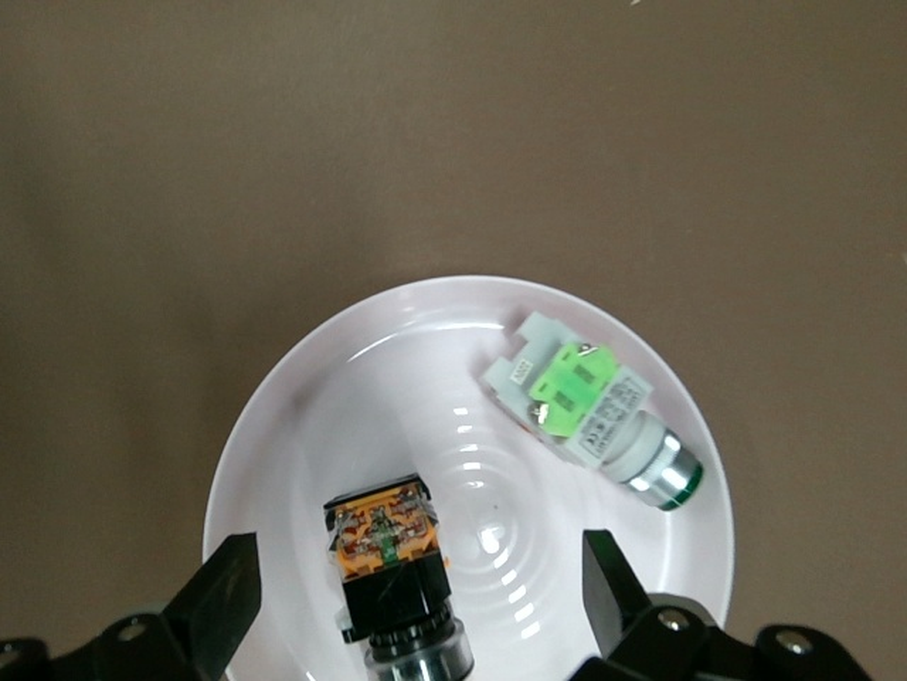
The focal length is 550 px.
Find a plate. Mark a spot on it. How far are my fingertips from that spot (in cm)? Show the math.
Where the fingertips would meet: at (420, 542), depth ~ 16.4 cm
Plate: at (376, 400), depth ~ 20.5 cm
Ahead = object depth - fingertip depth = 20.5 - 16.4 = 4.1 cm
Right of the fingertips ~ -1.9 cm
Down from the fingertips ~ -3.8 cm
Straight-line distance = sqrt(ahead**2 + right**2 + down**2) = sqrt(4.1**2 + (-1.9)**2 + (-3.8)**2) = 5.9 cm
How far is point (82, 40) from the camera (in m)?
0.21
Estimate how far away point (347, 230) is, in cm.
21.6
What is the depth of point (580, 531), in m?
0.21
